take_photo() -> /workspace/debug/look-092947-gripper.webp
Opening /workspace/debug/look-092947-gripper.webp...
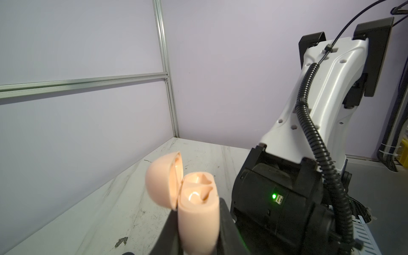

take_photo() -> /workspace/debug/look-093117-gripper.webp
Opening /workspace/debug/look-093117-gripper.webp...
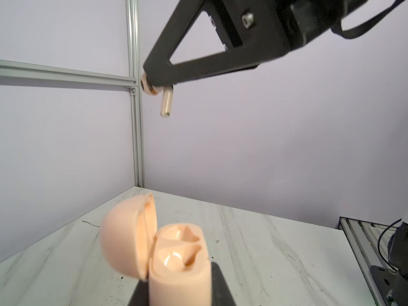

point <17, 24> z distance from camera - 0.43 metres
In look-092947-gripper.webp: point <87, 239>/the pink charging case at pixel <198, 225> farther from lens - point <87, 239>
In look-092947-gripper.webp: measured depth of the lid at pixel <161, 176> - 0.07 metres
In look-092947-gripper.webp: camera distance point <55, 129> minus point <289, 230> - 0.35 metres
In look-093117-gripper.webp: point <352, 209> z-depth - 0.69 metres
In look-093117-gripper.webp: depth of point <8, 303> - 0.34 metres
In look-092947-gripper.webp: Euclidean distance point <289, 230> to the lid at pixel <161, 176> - 0.12 metres
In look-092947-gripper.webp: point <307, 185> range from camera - 0.13 metres
